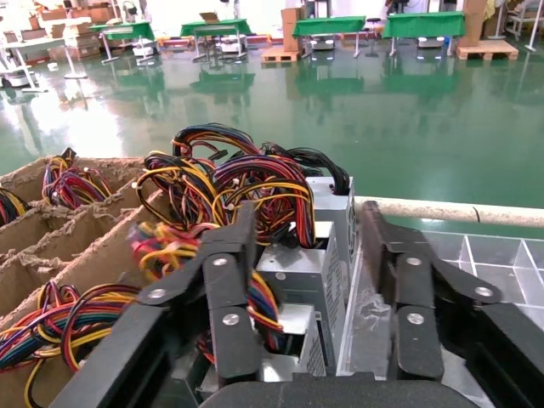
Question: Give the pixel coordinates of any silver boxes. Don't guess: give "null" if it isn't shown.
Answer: 298,268

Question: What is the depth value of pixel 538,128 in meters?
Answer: 3.09 m

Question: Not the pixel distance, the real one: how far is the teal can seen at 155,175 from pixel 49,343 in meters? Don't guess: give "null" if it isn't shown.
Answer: null

